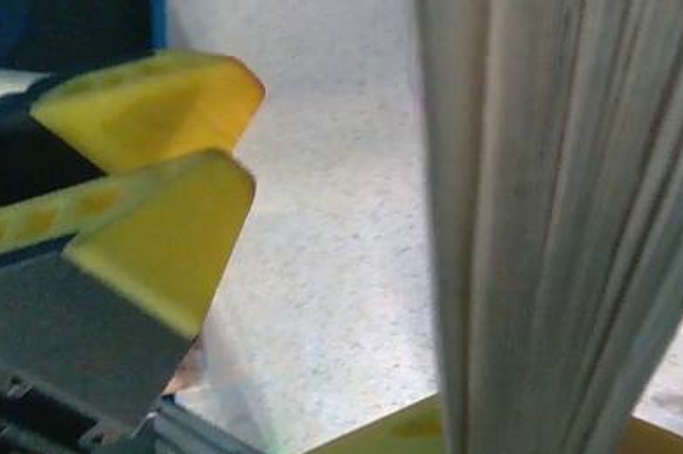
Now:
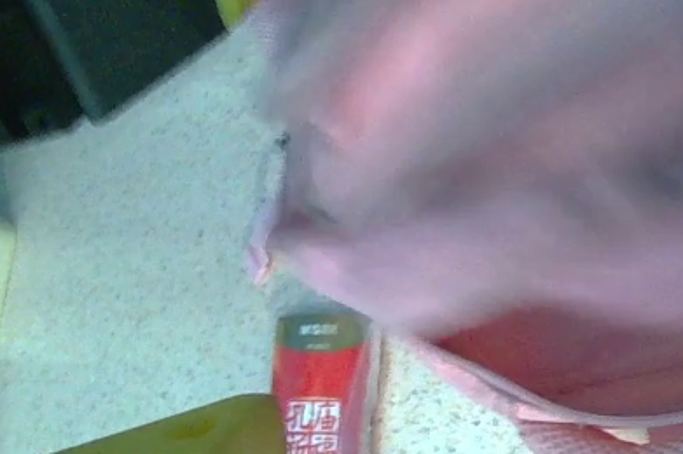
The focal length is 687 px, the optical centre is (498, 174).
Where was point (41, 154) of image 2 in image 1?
[215, 27]
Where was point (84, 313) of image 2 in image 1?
[279, 168]
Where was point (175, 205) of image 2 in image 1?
[334, 57]
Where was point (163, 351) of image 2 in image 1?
[349, 197]
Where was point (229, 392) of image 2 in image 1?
[411, 229]
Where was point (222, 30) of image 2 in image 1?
moved
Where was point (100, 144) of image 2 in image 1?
[260, 8]
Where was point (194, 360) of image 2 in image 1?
[376, 203]
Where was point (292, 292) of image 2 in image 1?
hidden
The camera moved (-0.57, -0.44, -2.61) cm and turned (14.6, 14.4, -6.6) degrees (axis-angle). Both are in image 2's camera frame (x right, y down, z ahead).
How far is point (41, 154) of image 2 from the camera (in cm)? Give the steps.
Same point in image 1: (215, 27)
Lens distortion: too large to triangulate
Depth ≈ 61.0 cm
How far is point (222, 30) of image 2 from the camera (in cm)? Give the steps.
Same point in image 1: it moved, so can't triangulate
Depth ≈ 14.7 cm
